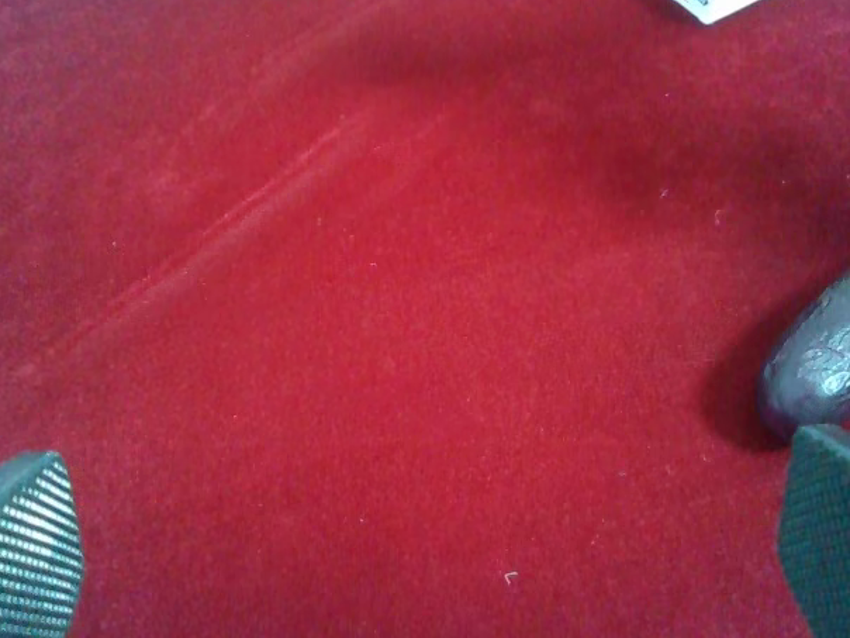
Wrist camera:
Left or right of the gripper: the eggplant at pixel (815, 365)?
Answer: right
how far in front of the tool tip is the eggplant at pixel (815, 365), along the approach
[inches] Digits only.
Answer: 8.5
